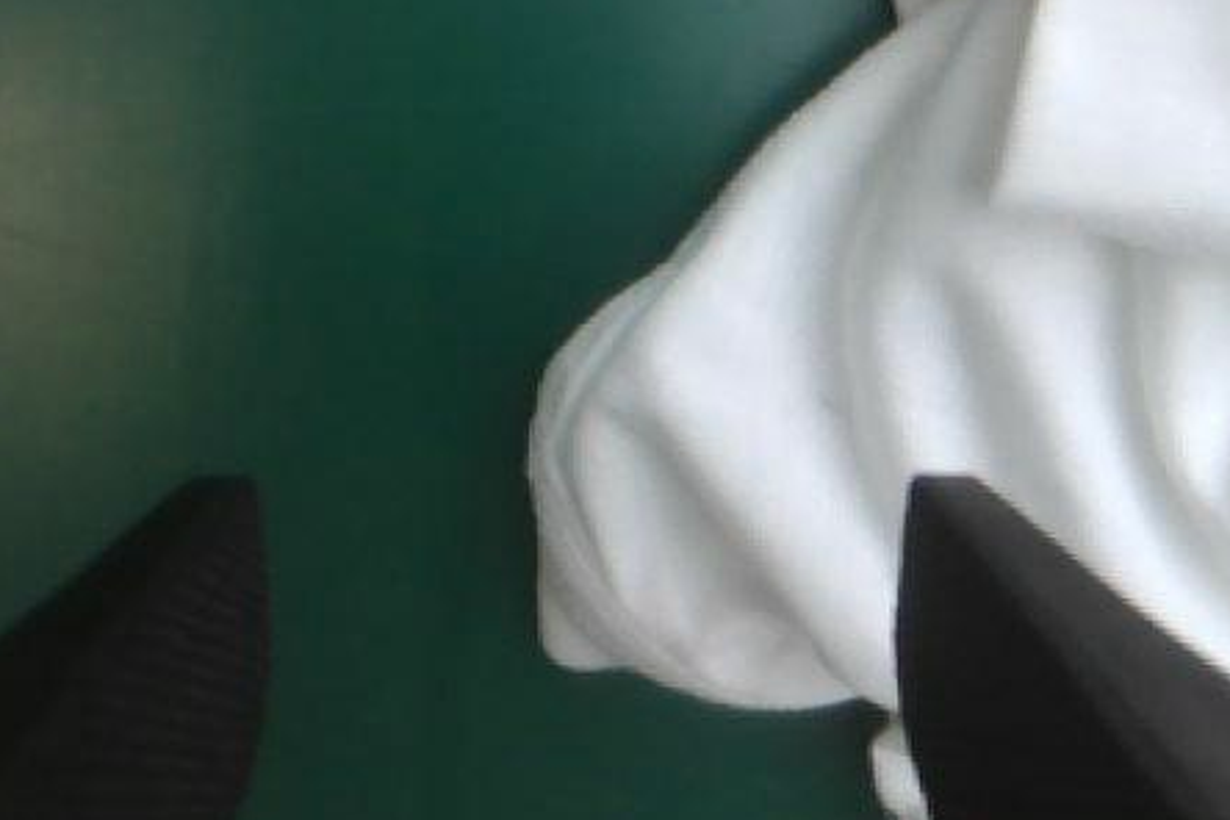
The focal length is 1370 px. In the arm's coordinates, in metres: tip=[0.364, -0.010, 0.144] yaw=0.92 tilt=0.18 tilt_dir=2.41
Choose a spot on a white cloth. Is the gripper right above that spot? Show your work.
White cloth: at (1117, 245)
Where the gripper would land: (583, 377)
Gap right in the picture: about 0.068 m
Gap up in the picture: about 0.015 m
Picture right, in the arm's axes = (cos(yaw), sin(yaw)) = (cos(0.92), sin(0.92)) = (0.606, 0.796)
Picture up, in the arm's axes = (-sin(yaw), cos(yaw)) = (-0.796, 0.606)
Move = gap right * picture right + gap up * picture up = 0.068 * (0.606, 0.796) + 0.015 * (-0.796, 0.606) = (0.029, 0.063) m
Goal = tip + move = (0.364, -0.010) + (0.029, 0.063) = (0.393, 0.053) m
Length of the move = sqrt(0.029^2 + 0.063^2) = 0.069 m
Lined up (within 0.02 m)? 0.069 >= 0.02, so no
